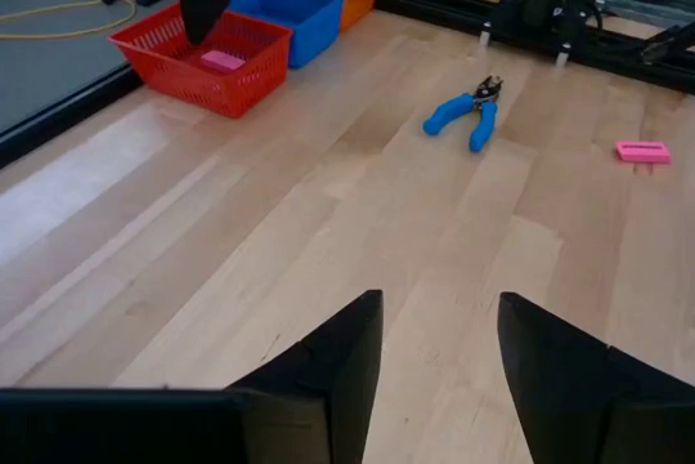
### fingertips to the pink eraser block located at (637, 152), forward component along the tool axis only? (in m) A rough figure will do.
0.33

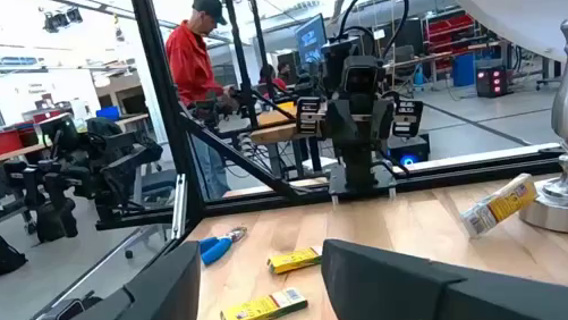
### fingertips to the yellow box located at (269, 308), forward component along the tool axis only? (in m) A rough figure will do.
0.26

